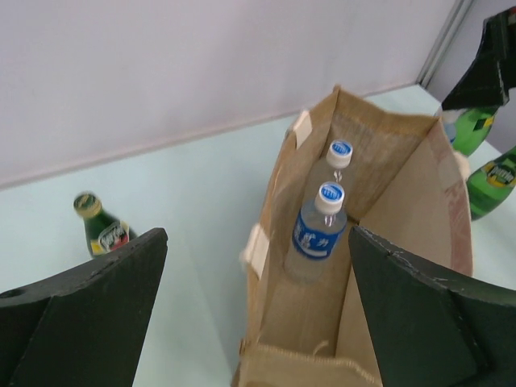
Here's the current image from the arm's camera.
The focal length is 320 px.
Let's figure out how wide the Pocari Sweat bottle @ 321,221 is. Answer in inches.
Approx. 2.2 inches
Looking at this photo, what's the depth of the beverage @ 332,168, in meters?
Approx. 0.418 meters
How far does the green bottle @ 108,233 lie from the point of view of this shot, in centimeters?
Approx. 40.0 centimeters
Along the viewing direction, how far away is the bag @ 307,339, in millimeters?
Approx. 455 millimeters
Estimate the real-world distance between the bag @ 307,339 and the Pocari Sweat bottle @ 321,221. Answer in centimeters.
Approx. 19.6 centimeters
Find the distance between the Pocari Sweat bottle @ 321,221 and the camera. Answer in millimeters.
Approx. 373 millimeters
